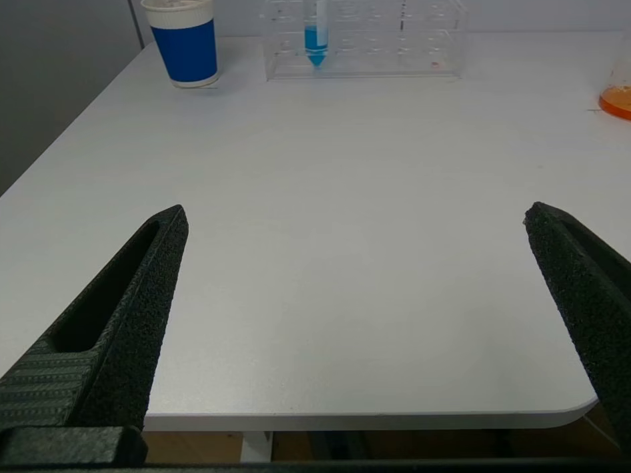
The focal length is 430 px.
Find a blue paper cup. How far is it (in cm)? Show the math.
Location: (179, 18)
Endpoints: (156, 42), (214, 37)
Size in pixels = sqrt((214 - 156)**2 + (42 - 37)**2) = 58 px
True size ~ 6.6 cm
Distance from the camera = focal length * true size / size in pixels = 430 * 6.6 / 58 = 48.9 cm
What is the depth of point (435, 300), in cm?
27.0
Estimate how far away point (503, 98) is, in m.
0.477
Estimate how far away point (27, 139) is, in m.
0.863
